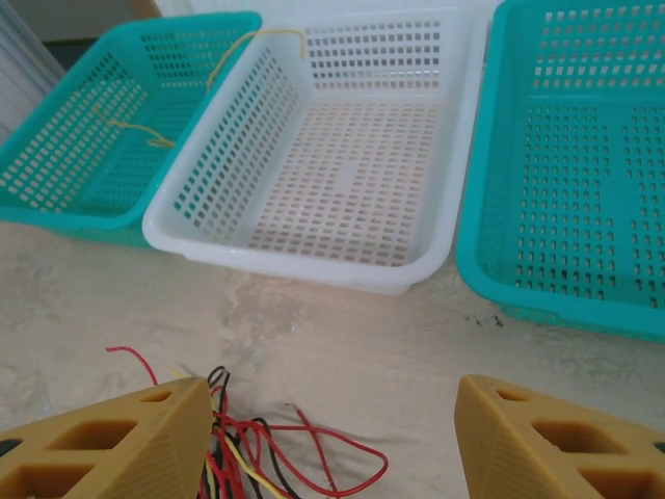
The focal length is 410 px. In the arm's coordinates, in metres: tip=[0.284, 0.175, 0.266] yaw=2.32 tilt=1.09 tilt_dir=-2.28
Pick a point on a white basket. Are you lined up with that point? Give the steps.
White basket: pixel (319, 171)
Going straight down, the gripper lands at: (411, 489)
Error right in the picture ≈ -0.072 m
Error up in the picture ≈ 0.322 m
Picture right, in the arm's axes = (cos(yaw), sin(yaw)) = (cos(2.32), sin(2.32)) = (-0.681, 0.732)
Picture up, in the arm's axes = (-sin(yaw), cos(yaw)) = (-0.732, -0.681)
Move = error right * picture right + error up * picture up = -0.072 * (-0.681, 0.732) + 0.322 * (-0.732, -0.681) = (-0.187, -0.272) m
New position = tip + move = (0.284, 0.175) + (-0.187, -0.272) = (0.097, -0.097) m
Length of the move = sqrt((-0.187)^2 + (-0.272)^2) = 0.330 m
Lined up (within 0.02 m)? 0.330 >= 0.02, so no
